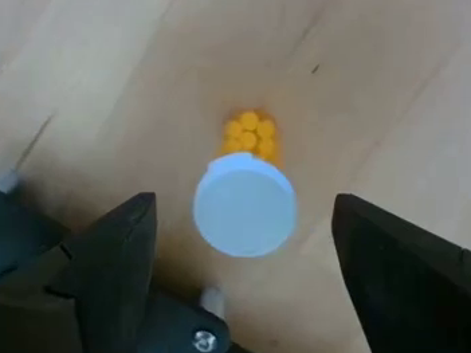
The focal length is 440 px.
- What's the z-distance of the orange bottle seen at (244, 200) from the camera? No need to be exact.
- Roughly 4 inches.
